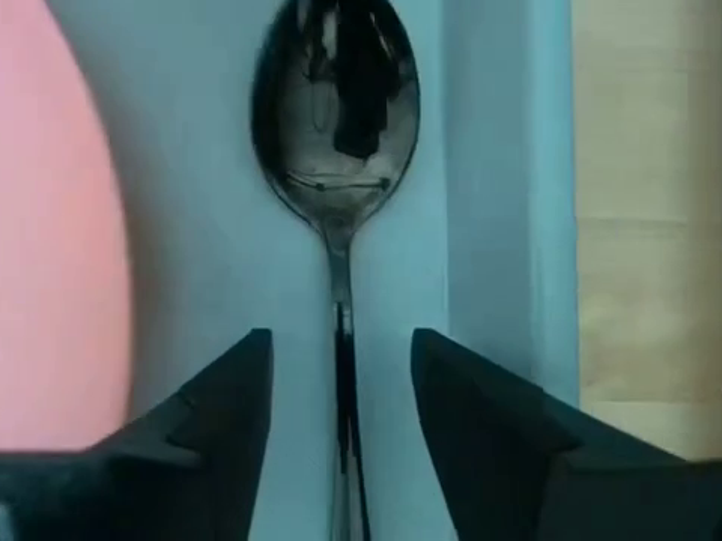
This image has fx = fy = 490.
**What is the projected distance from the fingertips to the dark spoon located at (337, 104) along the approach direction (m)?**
0.024 m

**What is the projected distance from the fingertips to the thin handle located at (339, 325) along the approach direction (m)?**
0.006 m

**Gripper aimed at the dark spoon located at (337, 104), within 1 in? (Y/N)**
N

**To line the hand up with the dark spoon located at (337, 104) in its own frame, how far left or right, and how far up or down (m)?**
0.002 m to the left, 0.052 m up

